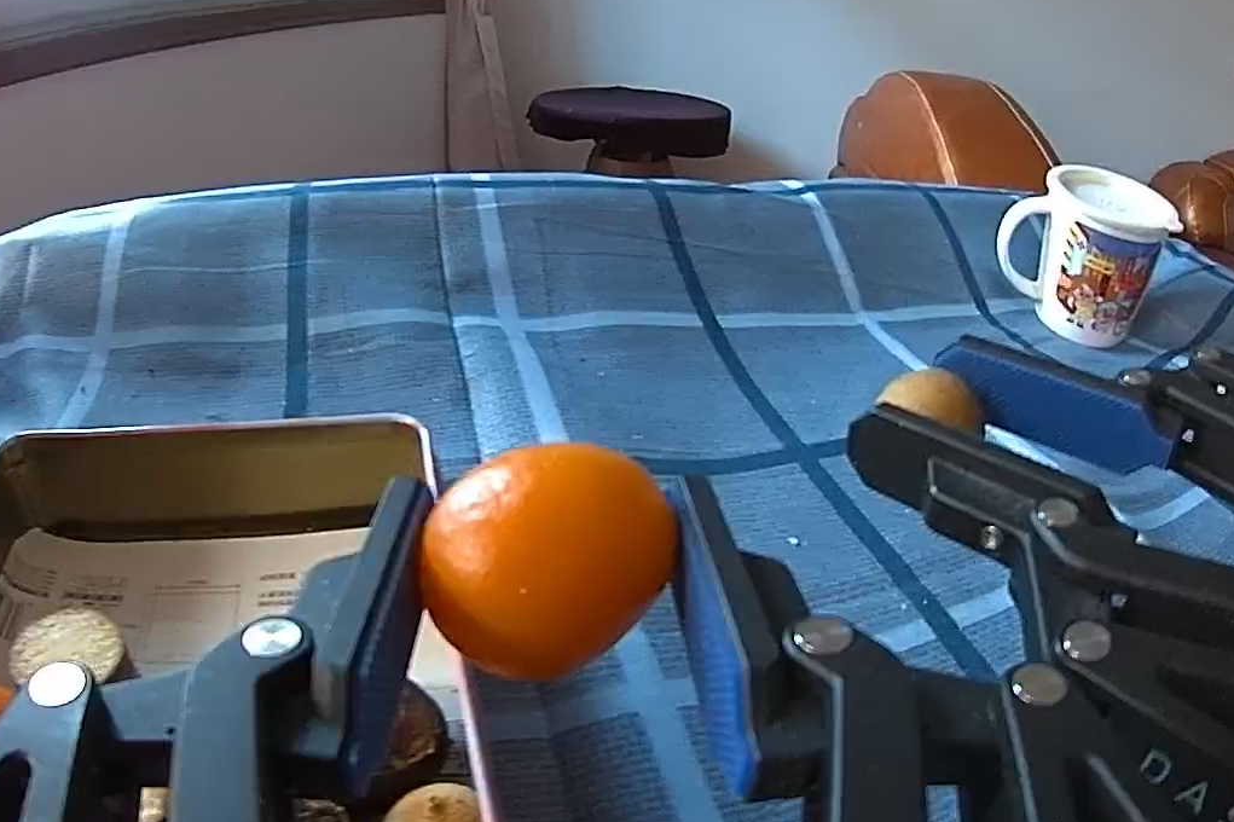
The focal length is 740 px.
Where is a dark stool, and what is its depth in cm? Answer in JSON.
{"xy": [639, 127], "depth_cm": 200.9}
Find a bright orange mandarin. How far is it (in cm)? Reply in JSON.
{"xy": [552, 542], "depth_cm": 9.5}
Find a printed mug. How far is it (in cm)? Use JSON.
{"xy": [1110, 226], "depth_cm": 34.6}
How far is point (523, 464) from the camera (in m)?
0.103
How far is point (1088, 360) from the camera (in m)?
0.368
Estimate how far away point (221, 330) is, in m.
0.332
